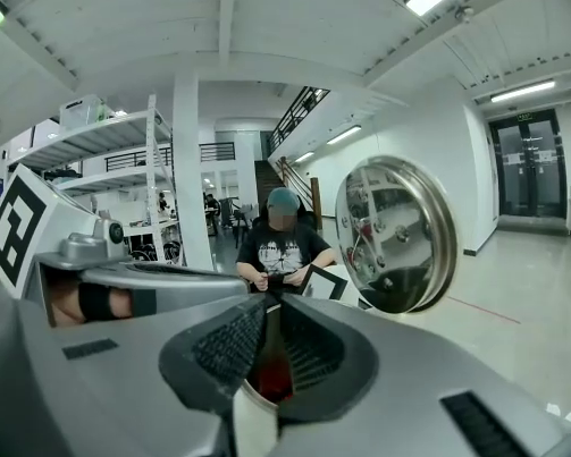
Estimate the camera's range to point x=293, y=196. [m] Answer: 1.123 m.
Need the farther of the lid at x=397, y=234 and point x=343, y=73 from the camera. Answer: Point x=343, y=73.
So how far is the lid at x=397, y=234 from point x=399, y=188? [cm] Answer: 2.8 cm.
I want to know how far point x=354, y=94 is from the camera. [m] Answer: 2.083 m.
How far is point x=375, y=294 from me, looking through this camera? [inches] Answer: 5.1 in.
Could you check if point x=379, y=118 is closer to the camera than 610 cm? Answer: Yep.
